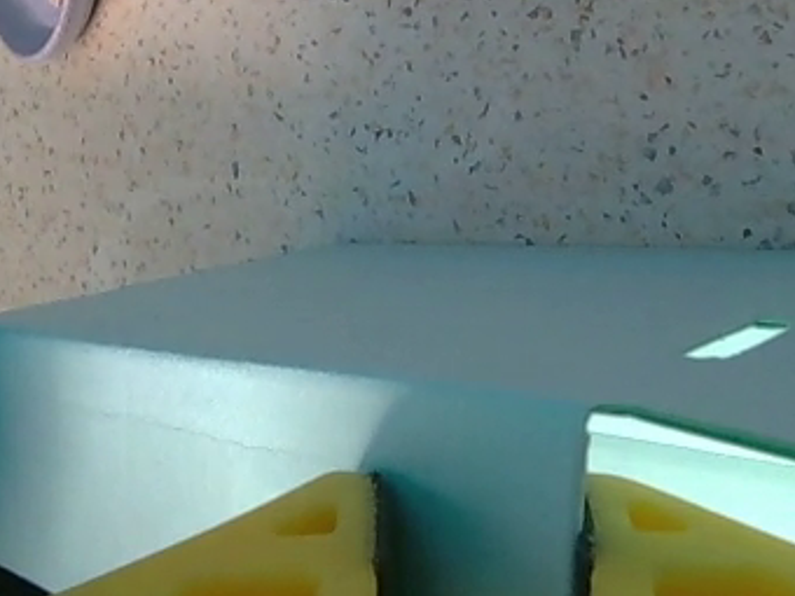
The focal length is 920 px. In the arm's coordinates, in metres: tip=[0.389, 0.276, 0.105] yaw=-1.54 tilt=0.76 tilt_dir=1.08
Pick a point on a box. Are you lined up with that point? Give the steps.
Box: at (417, 375)
Spot straight below the gripper: (480, 524)
Gap right in the image ≈ -0.005 m
Gap up in the image ≈ 0.016 m
Image right, in the arm's axes = (cos(yaw), sin(yaw)) = (cos(-1.54), sin(-1.54)) = (0.031, -1.000)
Image up, in the arm's axes = (-sin(yaw), cos(yaw)) = (1.000, 0.031)
Move = gap right * image right + gap up * image up = -0.005 * (0.031, -1.000) + 0.016 * (1.000, 0.031) = (0.016, 0.005) m
Goal = tip + move = (0.389, 0.276) + (0.016, 0.005) = (0.405, 0.281) m
Distance to move = sqrt(0.016^2 + 0.005^2) = 0.017 m
Lined up (within 0.02 m)? 0.017 < 0.02, so yes
